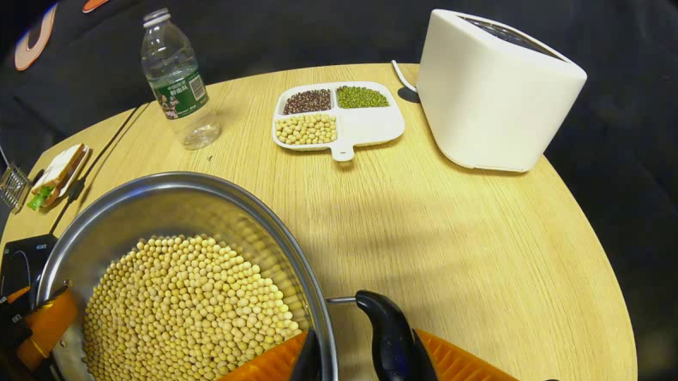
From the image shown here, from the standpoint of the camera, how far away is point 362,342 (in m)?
0.172

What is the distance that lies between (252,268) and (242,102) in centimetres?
33.5

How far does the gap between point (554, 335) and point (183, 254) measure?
12.95 inches

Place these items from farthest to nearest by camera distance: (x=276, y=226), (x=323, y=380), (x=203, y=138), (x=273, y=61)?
(x=273, y=61) → (x=203, y=138) → (x=276, y=226) → (x=323, y=380)

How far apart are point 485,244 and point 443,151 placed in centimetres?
12.4

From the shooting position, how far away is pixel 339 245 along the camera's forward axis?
23.2 cm

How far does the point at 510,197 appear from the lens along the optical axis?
0.854ft

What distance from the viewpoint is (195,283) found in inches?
7.52

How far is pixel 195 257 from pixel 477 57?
0.301 m

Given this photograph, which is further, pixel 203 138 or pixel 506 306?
pixel 203 138

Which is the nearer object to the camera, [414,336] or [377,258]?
[414,336]

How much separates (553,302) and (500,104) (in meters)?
0.206

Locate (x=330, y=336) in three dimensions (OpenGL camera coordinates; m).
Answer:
(-0.005, -0.075, -0.114)

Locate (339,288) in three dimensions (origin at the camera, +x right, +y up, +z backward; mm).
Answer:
(0, -85, -203)

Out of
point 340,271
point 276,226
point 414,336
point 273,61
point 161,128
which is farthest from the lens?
point 273,61

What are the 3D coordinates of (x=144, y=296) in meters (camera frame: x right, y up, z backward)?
(-0.167, -0.091, -0.179)

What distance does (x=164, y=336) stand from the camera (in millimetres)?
156

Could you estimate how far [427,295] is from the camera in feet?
0.635

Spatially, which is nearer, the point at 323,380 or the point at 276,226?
the point at 323,380

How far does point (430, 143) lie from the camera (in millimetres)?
323

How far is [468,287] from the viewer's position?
0.641 ft

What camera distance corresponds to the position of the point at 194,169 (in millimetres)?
315

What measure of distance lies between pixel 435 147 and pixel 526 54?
17.1cm
